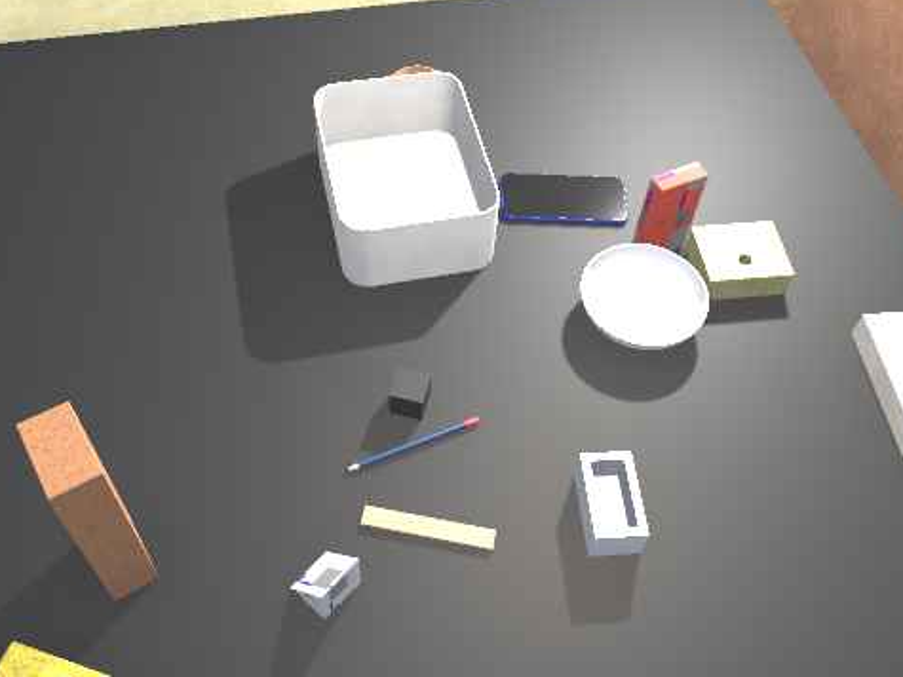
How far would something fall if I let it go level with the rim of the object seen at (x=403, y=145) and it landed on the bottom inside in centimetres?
about 9.5 centimeters
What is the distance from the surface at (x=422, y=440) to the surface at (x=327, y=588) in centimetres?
about 19.6 centimeters
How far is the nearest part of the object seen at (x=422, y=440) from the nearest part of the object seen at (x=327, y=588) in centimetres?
about 8.3 centimeters
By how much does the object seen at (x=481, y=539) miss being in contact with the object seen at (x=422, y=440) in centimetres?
about 4.0 centimeters
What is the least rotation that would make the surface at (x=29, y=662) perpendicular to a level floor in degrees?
about 89°
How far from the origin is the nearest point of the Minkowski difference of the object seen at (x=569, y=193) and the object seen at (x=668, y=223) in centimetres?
about 3.6 centimeters
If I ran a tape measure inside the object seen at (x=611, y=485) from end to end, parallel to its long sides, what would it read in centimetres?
about 7.1 centimeters
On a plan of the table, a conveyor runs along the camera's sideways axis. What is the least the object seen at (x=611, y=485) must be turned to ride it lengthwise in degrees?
about 85°
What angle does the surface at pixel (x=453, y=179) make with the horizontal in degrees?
about 0°
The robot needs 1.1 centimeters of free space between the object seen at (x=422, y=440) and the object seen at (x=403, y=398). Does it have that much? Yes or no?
yes
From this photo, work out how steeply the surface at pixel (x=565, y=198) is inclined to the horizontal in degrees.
about 0°
